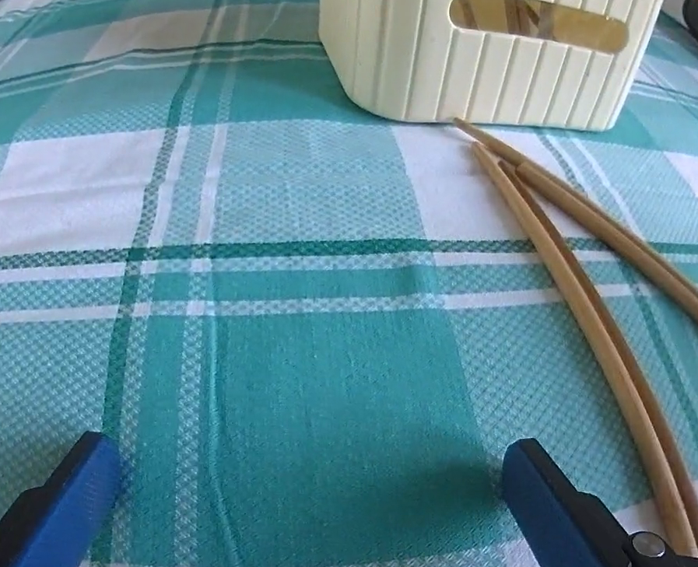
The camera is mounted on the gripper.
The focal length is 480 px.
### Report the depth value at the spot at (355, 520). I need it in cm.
10.3

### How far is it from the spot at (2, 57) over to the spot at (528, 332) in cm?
38.1

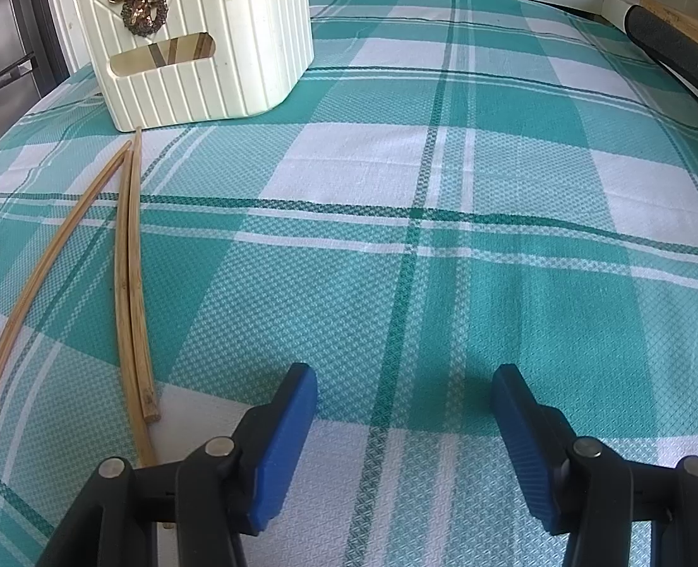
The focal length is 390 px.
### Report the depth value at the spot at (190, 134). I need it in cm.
24.3

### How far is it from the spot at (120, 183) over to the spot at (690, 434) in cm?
32.2

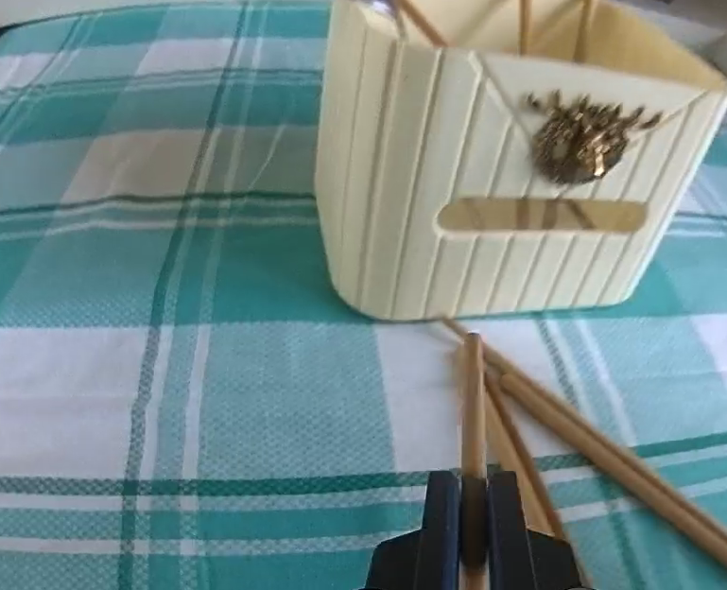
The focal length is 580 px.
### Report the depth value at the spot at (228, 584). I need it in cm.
17.0

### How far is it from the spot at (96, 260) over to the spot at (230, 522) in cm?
15.3

